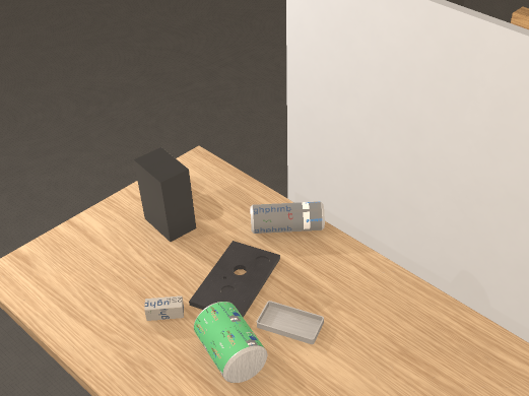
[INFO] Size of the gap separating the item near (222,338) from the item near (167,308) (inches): 2.2
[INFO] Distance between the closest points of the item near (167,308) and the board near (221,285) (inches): 0.4
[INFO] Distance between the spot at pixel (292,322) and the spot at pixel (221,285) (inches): 5.6
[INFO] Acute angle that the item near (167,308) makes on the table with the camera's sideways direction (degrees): 5
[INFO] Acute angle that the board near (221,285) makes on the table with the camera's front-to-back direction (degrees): 26
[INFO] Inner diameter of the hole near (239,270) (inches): 1.0
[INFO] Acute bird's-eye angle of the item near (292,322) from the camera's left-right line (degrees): 23
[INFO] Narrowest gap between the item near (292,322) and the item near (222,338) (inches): 1.2
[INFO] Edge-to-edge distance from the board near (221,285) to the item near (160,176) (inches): 3.3
